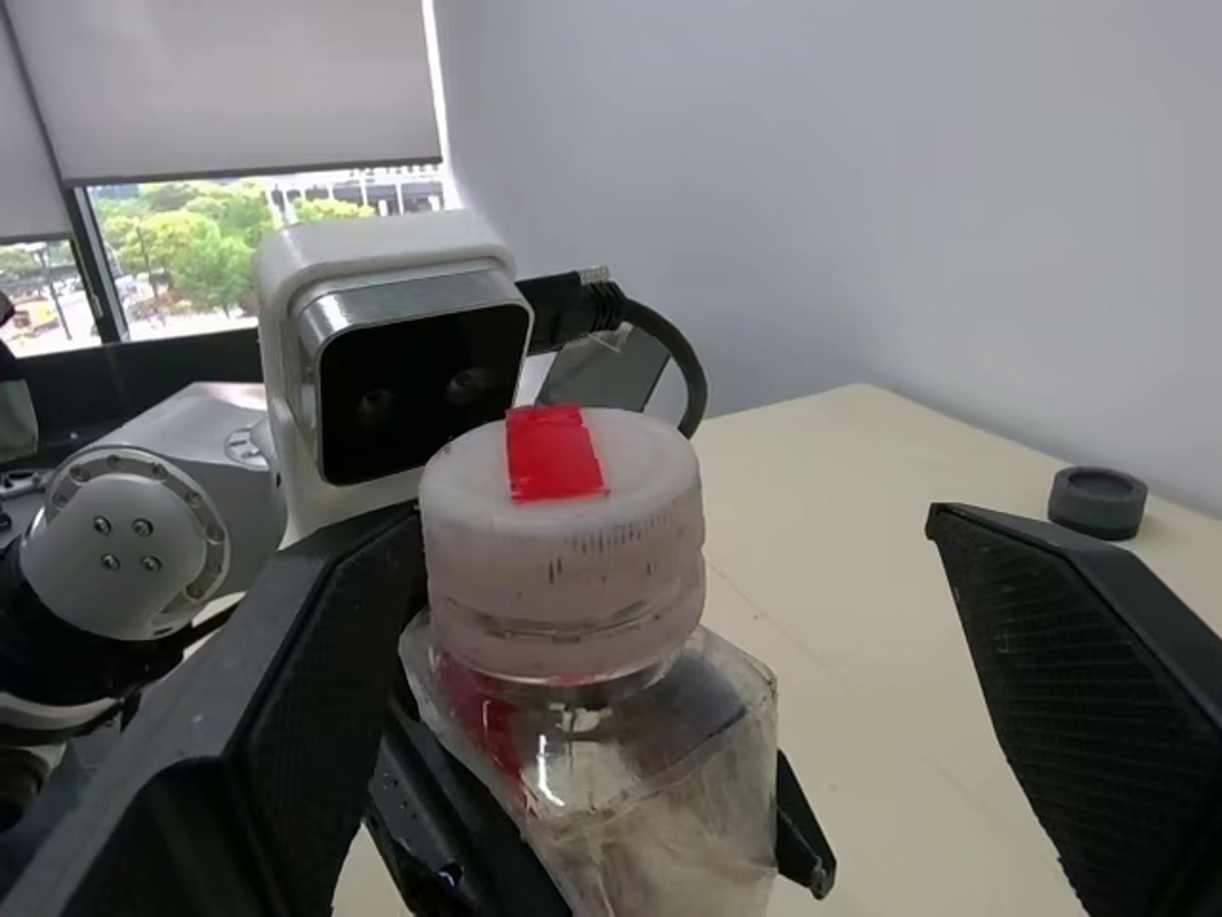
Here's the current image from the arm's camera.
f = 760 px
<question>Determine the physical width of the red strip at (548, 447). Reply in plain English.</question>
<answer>That'd be about 1.1 cm.</answer>
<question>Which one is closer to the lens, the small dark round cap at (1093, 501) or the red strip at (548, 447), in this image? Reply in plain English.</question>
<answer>That would be the red strip.</answer>
